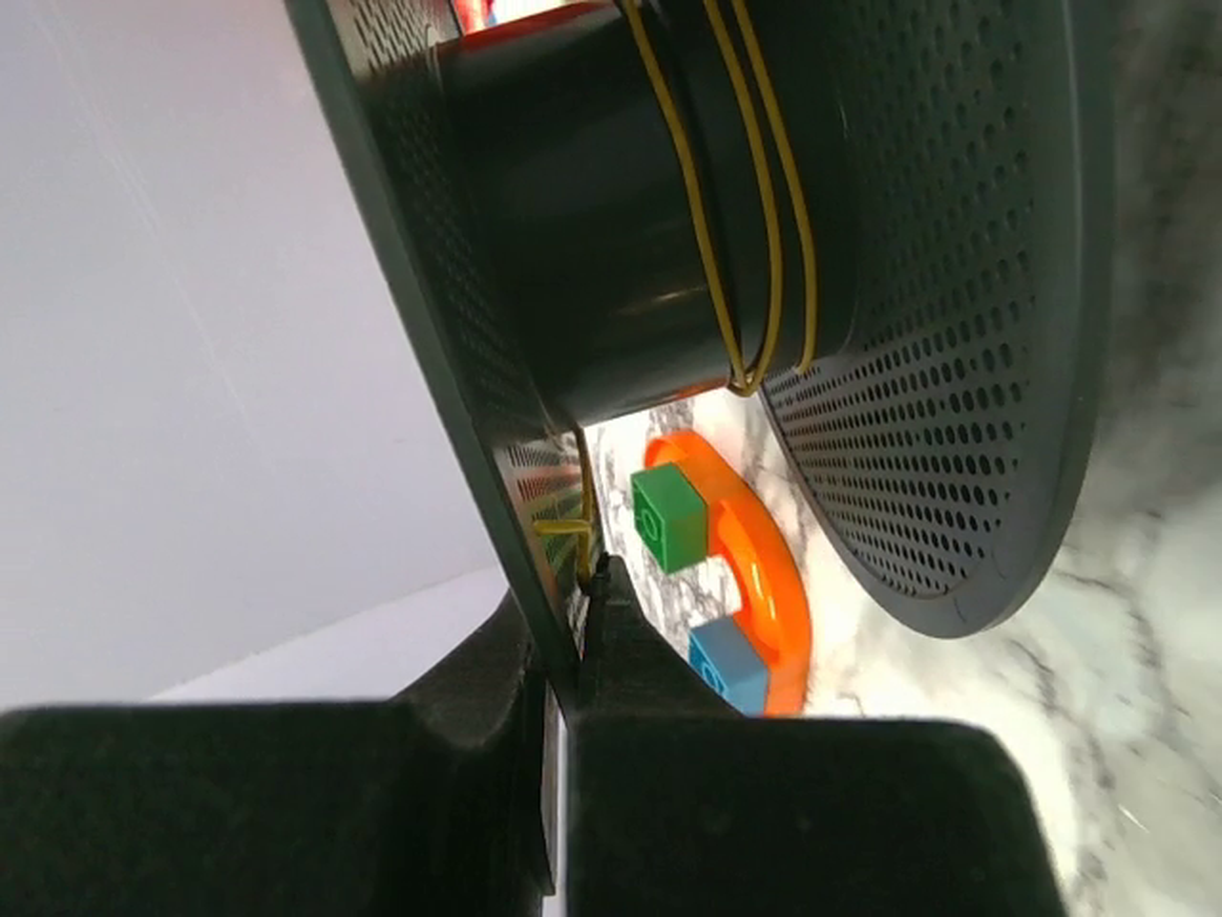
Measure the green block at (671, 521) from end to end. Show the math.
Actual size ≈ 4.2 cm
Endpoints: (655, 466), (685, 565)
Size in pixels = √((685 − 655)² + (565 − 466)²) = 103 px
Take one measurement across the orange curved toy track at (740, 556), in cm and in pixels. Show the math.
Actual size ≈ 12.0 cm
Endpoints: (680, 431), (804, 687)
Size in pixels = √((804 − 680)² + (687 − 431)²) = 284 px
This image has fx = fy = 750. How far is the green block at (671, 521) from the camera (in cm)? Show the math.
Distance = focal length × actual size ÷ size in pixels = 750 × 4.2 ÷ 103 = 30.6 cm
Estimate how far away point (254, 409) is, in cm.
62.7
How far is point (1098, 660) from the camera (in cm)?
16.1
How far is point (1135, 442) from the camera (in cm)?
13.7
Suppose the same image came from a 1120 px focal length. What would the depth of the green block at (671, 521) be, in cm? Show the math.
Distance = focal length × actual size ÷ size in pixels = 1120 × 4.2 ÷ 103 = 45.7 cm
